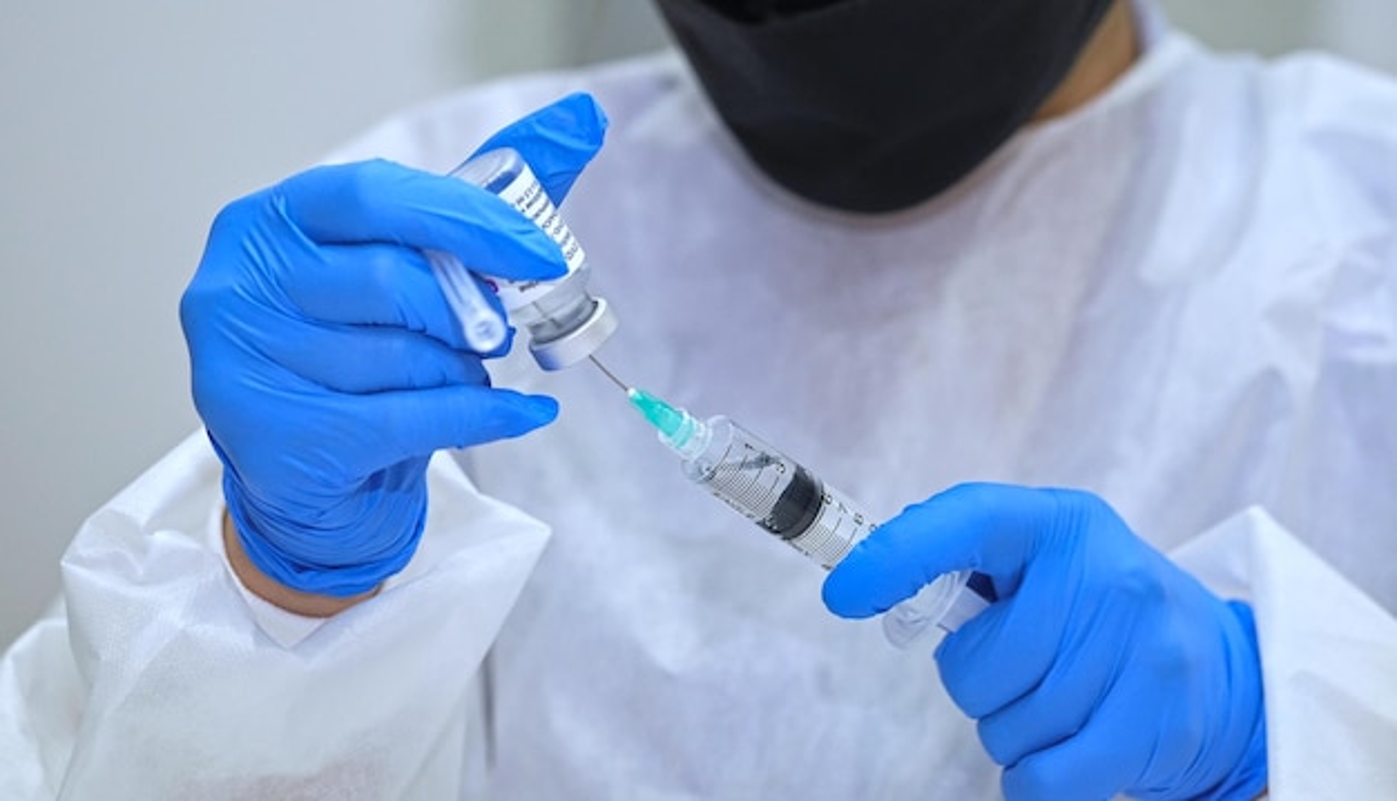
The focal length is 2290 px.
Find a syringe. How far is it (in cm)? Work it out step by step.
Pixel: (800, 507)
Edge pixels: (594, 360), (965, 619)
Apparent span = √((965 − 594)² + (619 − 360)²) = 452 px
True span ≈ 10.9 cm
Depth = focal length × true span / apparent span = 2290 × 10.9 / 452 = 55.2 cm
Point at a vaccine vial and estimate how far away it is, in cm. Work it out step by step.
Pixel: (554, 300)
Edge pixels: (496, 150), (581, 360)
Apparent span = √((581 − 496)² + (360 − 150)²) = 227 px
True span ≈ 5.0 cm
Depth = focal length × true span / apparent span = 2290 × 5.0 / 227 = 50.4 cm
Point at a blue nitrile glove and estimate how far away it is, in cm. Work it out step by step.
Pixel: (360, 346)
Edge pixels: (248, 556), (570, 97)
Apparent span = √((570 − 248)² + (556 − 97)²) = 561 px
True span ≈ 12.7 cm
Depth = focal length × true span / apparent span = 2290 × 12.7 / 561 = 51.8 cm
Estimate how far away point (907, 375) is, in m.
0.667
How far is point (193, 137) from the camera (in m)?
0.709
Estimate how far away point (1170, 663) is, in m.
0.569
